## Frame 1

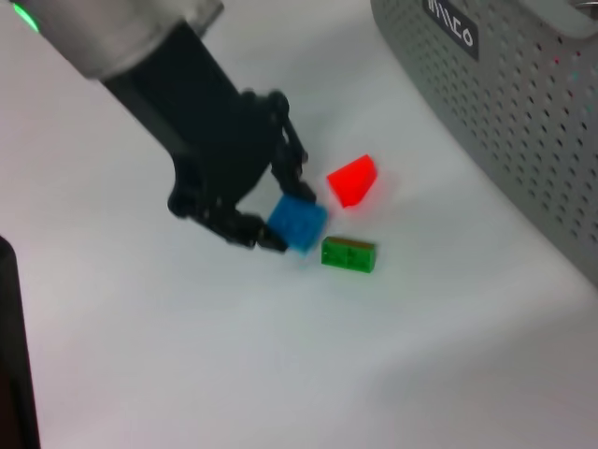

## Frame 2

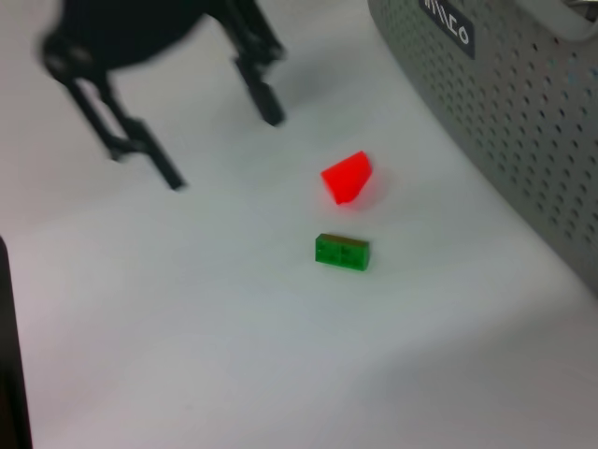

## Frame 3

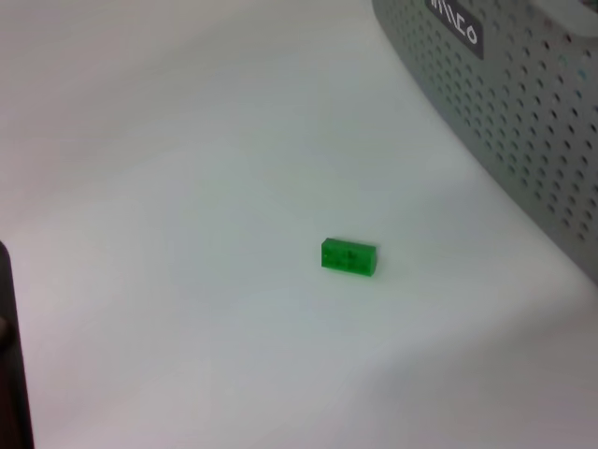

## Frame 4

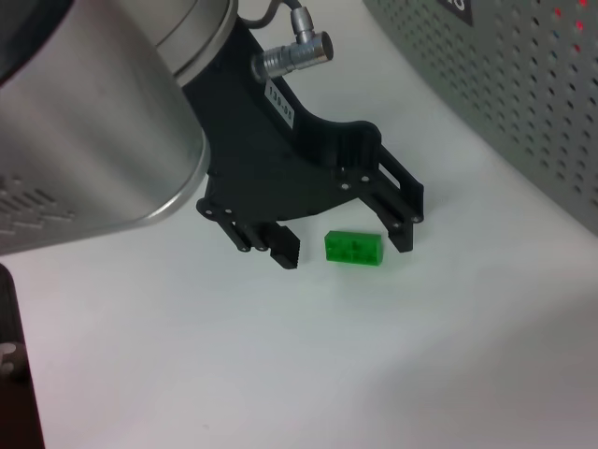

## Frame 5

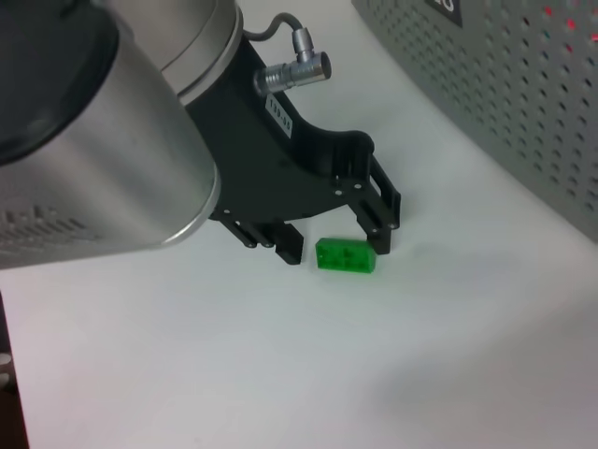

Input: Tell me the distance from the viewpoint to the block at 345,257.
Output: 12.4 inches
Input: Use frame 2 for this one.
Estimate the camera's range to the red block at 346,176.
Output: 14.3 inches
